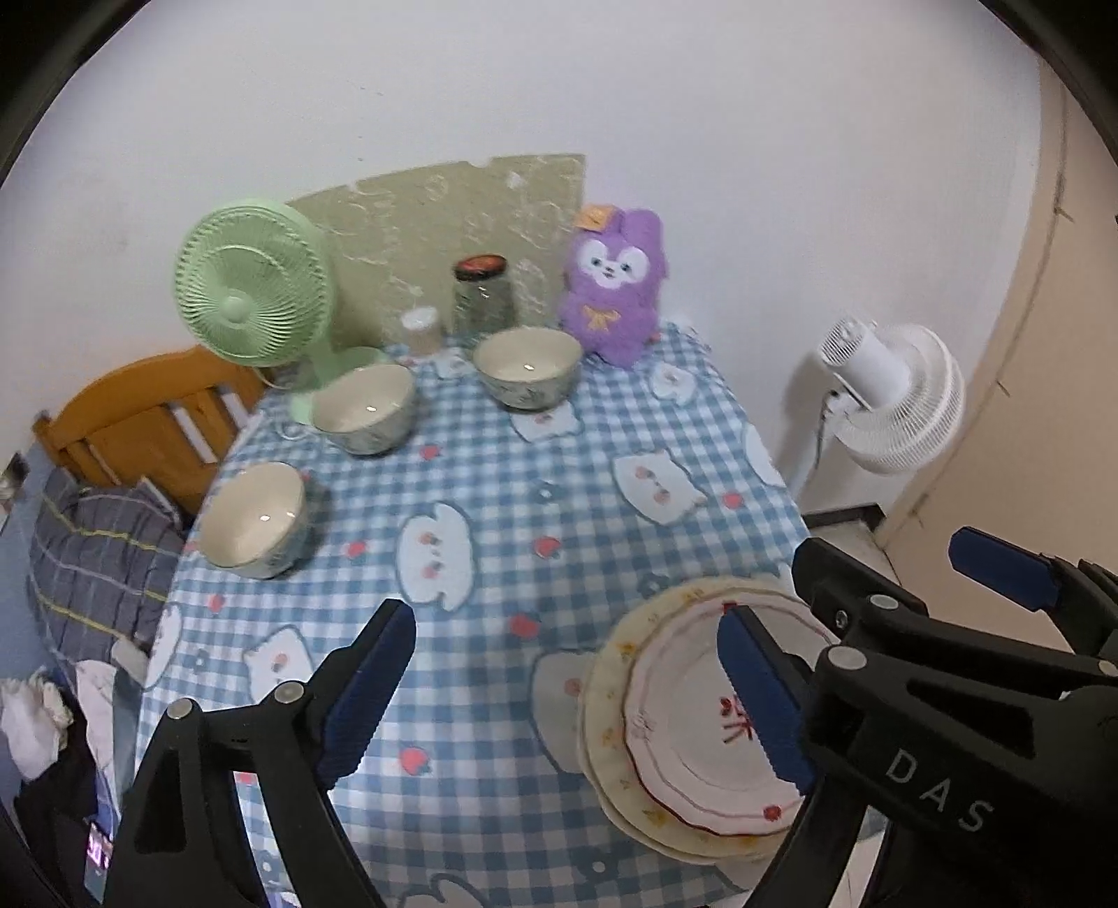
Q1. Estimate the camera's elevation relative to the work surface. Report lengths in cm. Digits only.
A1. 32.2

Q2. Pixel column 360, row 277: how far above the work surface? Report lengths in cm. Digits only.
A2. 13.0

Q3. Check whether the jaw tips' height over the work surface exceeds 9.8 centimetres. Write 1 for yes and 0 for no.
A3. 1

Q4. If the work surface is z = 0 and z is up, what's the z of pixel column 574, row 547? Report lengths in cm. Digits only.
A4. 0.0

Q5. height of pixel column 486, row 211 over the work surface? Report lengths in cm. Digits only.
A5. 19.8

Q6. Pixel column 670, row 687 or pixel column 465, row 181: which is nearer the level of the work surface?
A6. pixel column 670, row 687

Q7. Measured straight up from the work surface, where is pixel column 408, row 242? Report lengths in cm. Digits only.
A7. 16.9

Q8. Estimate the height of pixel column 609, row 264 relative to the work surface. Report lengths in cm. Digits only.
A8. 13.4

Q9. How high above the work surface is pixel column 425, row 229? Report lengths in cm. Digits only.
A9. 18.5

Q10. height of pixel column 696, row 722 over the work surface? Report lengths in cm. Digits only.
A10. 2.7

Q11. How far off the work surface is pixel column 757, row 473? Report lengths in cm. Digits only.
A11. 0.0

